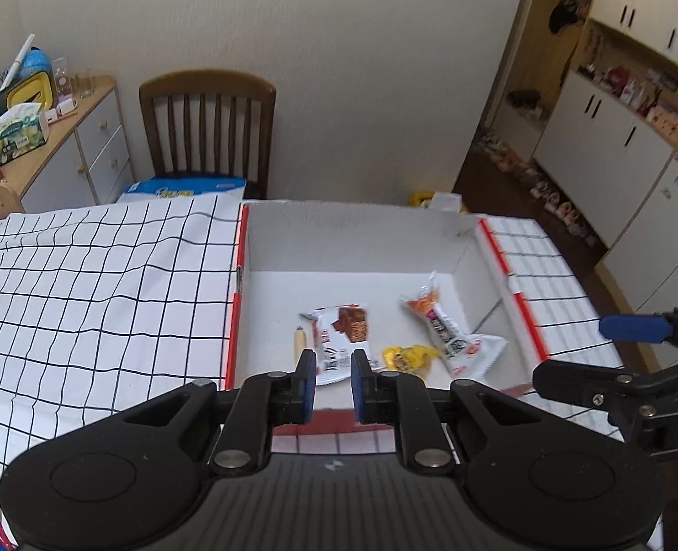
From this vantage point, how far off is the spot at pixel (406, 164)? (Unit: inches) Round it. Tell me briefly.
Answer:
Roughly 48 in from the viewpoint.
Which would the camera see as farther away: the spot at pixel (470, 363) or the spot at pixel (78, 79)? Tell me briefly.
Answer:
The spot at pixel (78, 79) is the more distant one.
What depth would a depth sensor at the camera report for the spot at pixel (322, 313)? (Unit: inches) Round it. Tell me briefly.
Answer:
Close to 14 in.
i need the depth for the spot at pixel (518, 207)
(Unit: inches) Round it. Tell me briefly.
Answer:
Maybe 78 in.
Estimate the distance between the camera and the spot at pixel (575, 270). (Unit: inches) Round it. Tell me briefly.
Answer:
The spot at pixel (575, 270) sits about 66 in away.
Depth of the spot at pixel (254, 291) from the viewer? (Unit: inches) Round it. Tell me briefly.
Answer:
It's roughly 15 in from the lens.
